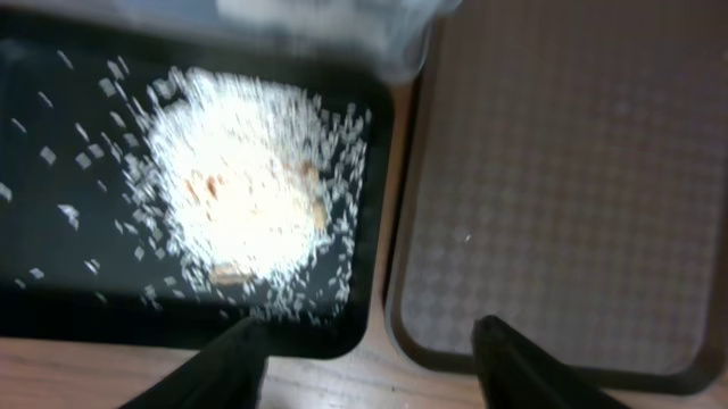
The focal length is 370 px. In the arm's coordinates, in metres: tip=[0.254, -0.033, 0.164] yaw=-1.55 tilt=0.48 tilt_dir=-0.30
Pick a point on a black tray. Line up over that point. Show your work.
Black tray: pixel (57, 311)
Where the gripper would land: (326, 251)
Gap right in the picture ≈ -0.174 m
Gap up in the picture ≈ -0.036 m
Picture right, in the arm's axes = (cos(yaw), sin(yaw)) = (cos(-1.55), sin(-1.55)) = (0.021, -1.000)
Picture up, in the arm's axes = (-sin(yaw), cos(yaw)) = (1.000, 0.021)
Move = gap right × picture right + gap up × picture up = -0.174 × (0.021, -1.000) + (-0.036) × (1.000, 0.021) = (-0.040, 0.173) m
Goal = tip + move = (0.254, -0.033) + (-0.040, 0.173) = (0.214, 0.140) m
Distance to move = √((-0.040)² + 0.173²) = 0.178 m
Lined up before moving (within 0.02 m)? 0.178 ≥ 0.02, so no
